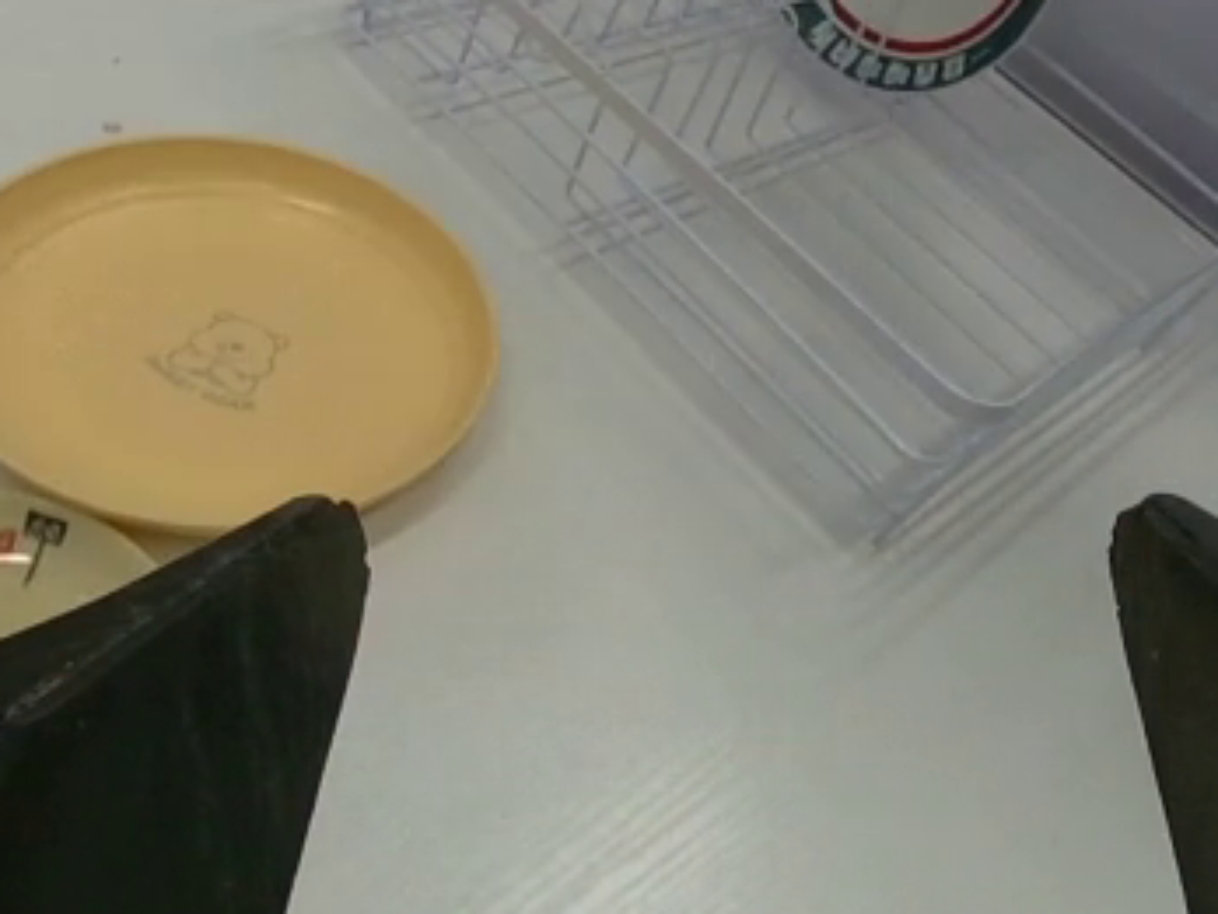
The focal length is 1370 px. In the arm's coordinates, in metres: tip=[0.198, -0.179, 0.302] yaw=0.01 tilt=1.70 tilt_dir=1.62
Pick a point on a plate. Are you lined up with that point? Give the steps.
Plate: pixel (194, 334)
Going straight down, the gripper lands: below the image
Error right in the image ~ -0.133 m
Error up in the image ~ 0.286 m
Image right, in the arm's axes = (cos(yaw), sin(yaw)) = (cos(0.01), sin(0.01)) = (1.000, 0.010)
Image up, in the arm's axes = (-sin(yaw), cos(yaw)) = (-0.010, 1.000)
Move = error right * image right + error up * image up = -0.133 * (1.000, 0.010) + 0.286 * (-0.010, 1.000) = (-0.136, 0.285) m
Goal = tip + move = (0.198, -0.179) + (-0.136, 0.285) = (0.062, 0.106) m
Distance to move = sqrt((-0.136)**2 + 0.285**2) = 0.316 m
Lined up (within 0.02 m)? 0.316 >= 0.02, so no
